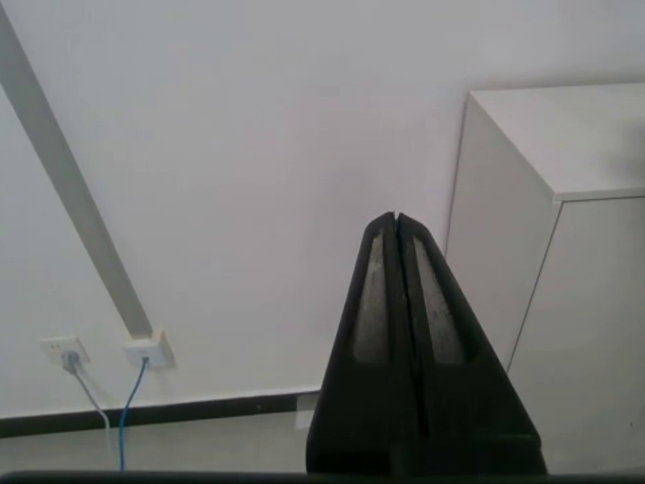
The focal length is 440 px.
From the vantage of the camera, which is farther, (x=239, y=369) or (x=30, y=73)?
(x=239, y=369)

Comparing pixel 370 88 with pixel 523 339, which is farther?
pixel 370 88

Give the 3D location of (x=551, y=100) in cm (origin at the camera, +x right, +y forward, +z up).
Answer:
(27.3, 50.8, 16.9)

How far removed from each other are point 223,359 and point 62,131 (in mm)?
493

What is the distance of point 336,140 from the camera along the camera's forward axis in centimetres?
60.5

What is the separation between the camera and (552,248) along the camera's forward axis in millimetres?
382

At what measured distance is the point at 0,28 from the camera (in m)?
0.514

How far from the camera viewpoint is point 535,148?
415 millimetres

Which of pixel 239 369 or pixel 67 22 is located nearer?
pixel 67 22

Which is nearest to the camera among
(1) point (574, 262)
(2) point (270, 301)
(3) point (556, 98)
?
(1) point (574, 262)

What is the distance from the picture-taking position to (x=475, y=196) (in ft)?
1.849

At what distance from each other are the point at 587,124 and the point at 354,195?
320mm

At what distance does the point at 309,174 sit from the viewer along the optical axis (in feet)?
2.084

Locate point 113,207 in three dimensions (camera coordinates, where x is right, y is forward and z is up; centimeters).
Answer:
(-29.5, 66.0, 4.9)

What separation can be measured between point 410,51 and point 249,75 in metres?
0.198

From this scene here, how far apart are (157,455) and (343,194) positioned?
2.328 ft

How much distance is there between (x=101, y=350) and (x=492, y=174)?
2.466ft

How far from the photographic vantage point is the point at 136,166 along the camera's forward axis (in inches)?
24.45

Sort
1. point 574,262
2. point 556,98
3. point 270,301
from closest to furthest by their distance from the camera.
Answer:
1. point 574,262
2. point 556,98
3. point 270,301

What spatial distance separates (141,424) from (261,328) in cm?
40.2

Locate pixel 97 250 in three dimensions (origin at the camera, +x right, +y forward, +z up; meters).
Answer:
(-0.332, 0.690, -0.013)

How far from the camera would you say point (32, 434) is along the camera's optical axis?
100.7 cm

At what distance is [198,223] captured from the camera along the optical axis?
68.2cm
